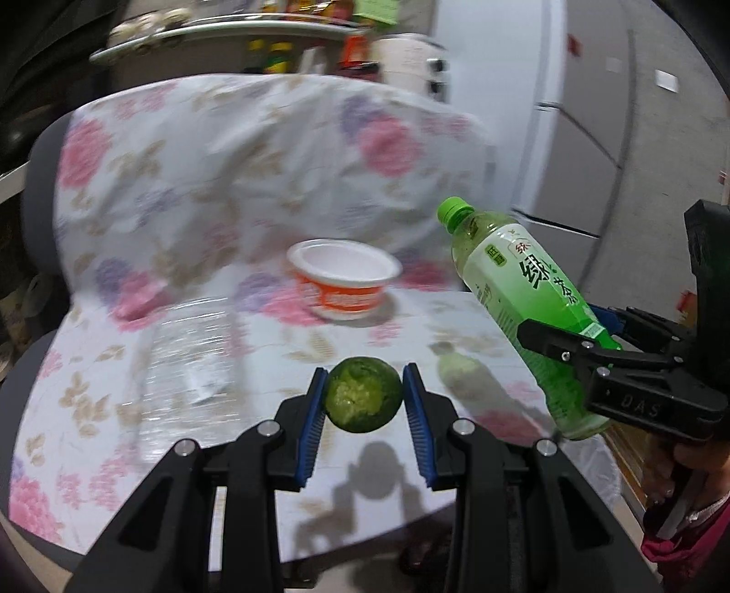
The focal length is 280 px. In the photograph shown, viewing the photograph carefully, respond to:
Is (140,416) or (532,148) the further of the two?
(532,148)

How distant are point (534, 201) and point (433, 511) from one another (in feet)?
1.93

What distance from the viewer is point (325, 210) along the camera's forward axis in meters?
0.40

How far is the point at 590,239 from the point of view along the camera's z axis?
0.68 m

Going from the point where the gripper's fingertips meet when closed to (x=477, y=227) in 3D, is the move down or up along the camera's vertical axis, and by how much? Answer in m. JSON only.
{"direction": "up", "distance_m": 0.093}

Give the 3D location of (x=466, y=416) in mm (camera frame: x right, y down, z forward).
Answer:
(106, 113, 264)

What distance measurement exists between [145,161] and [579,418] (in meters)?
0.52

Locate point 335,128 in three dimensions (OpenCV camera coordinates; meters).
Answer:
(-0.043, -0.267, 0.355)

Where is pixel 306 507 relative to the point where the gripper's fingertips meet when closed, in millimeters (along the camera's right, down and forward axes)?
(-43, 114, 39)

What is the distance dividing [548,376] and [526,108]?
2.023 ft

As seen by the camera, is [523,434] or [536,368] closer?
[536,368]

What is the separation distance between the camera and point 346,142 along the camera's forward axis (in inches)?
14.53

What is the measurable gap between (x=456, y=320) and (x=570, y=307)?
0.28m

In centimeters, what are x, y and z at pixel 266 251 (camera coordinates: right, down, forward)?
(-14.7, -8.5, 40.1)

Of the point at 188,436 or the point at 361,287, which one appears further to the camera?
the point at 361,287

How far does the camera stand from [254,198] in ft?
1.14

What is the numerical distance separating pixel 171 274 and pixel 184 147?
17.9cm

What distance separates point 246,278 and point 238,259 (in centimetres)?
3.2

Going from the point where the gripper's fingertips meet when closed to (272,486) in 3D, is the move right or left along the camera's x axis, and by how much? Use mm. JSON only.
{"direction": "left", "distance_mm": 23}

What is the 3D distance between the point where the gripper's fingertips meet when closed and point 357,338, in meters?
0.23

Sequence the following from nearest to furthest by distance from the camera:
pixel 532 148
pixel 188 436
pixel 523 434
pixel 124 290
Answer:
pixel 188 436, pixel 523 434, pixel 124 290, pixel 532 148

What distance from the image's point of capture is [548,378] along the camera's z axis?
0.487ft

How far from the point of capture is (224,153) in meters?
0.29

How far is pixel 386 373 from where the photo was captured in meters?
0.11

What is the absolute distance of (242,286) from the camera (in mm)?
400

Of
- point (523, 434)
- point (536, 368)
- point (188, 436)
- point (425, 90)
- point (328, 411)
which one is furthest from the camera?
point (425, 90)

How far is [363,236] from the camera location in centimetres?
44.8
